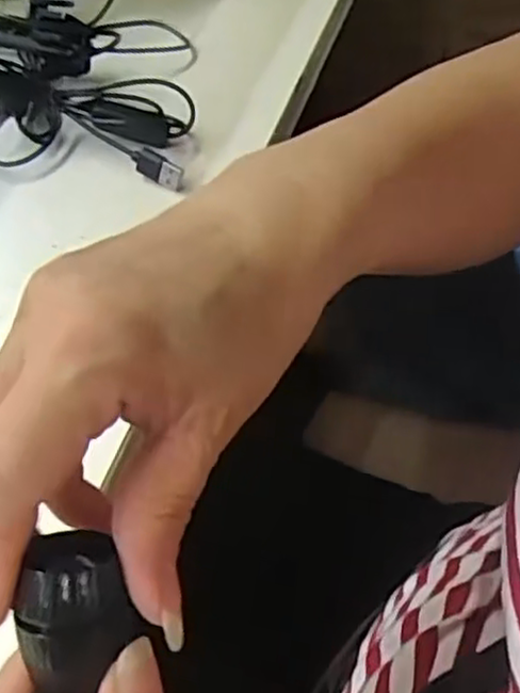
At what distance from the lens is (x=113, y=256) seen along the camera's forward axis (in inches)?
7.44

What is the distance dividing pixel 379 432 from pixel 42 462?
0.55m

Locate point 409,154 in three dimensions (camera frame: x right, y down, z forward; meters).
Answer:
(0.049, -0.064, 0.250)

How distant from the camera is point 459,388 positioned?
0.68 meters

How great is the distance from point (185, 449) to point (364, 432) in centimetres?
50.9

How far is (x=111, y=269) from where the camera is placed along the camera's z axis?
18.4cm

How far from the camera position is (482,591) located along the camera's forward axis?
29.5cm

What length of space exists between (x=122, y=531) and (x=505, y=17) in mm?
1174

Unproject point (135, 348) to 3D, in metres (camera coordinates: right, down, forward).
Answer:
(-0.028, 0.000, 0.171)

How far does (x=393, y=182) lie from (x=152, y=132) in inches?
8.76

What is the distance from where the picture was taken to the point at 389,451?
68.5cm

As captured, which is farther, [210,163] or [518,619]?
[210,163]

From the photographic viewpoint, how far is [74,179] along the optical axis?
0.40m

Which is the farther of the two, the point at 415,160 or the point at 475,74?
the point at 475,74

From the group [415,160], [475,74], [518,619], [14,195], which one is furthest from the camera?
[14,195]

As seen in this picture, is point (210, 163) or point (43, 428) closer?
point (43, 428)

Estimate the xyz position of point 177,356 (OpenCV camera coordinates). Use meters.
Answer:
(-0.020, 0.002, 0.178)

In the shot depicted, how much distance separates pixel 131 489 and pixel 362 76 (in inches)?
41.36

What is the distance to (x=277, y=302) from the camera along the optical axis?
0.20 m

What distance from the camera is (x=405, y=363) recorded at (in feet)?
2.19

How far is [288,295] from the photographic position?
8.01 inches

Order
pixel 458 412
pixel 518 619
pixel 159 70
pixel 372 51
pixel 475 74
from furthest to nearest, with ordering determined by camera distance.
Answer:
pixel 372 51
pixel 458 412
pixel 159 70
pixel 475 74
pixel 518 619

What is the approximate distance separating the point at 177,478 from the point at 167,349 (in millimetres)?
35
